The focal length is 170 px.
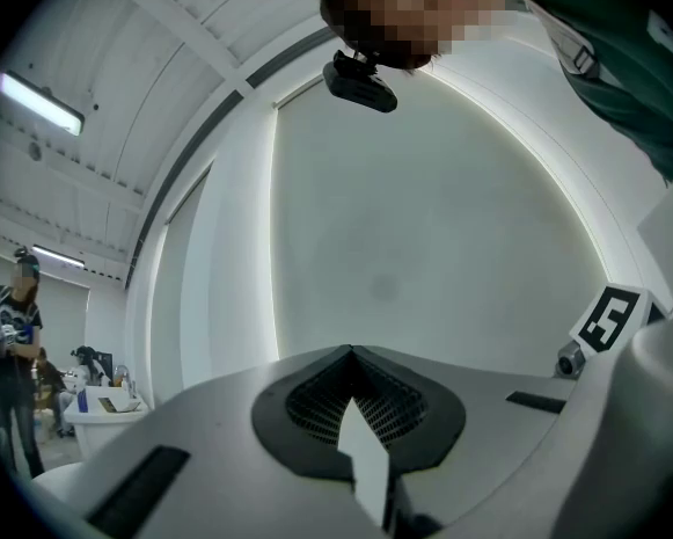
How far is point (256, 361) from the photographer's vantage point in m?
0.37

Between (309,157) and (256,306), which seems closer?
(256,306)

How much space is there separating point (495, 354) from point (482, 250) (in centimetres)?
17.7

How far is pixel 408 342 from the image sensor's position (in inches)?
10.97

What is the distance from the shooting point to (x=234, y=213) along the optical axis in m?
0.47

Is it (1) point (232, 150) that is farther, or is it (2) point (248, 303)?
(1) point (232, 150)

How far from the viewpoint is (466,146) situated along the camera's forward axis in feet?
0.97

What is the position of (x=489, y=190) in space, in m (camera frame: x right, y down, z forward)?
(0.305, -0.157, 0.258)

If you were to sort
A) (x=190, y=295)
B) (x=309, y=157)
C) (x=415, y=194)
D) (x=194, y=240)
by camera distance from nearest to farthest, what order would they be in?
(x=415, y=194), (x=190, y=295), (x=194, y=240), (x=309, y=157)

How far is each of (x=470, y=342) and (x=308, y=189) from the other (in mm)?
548

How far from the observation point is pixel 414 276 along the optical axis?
30.1cm

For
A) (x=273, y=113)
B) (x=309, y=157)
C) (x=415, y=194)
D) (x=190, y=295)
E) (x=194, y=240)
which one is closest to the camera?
(x=415, y=194)

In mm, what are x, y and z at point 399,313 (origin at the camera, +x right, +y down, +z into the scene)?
(112, 80, 299)

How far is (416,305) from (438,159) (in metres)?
0.34

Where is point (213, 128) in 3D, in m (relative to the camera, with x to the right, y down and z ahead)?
(-1.033, -1.146, 1.032)

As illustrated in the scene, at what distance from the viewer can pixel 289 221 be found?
50.6 centimetres

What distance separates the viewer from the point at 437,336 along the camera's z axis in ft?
0.84

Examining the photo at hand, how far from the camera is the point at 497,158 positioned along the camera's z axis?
25.6 cm

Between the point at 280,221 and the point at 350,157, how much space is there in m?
0.29

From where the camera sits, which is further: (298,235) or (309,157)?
(309,157)

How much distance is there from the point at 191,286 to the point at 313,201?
40.9 centimetres

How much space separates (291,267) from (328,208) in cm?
18.4

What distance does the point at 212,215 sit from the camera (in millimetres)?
435
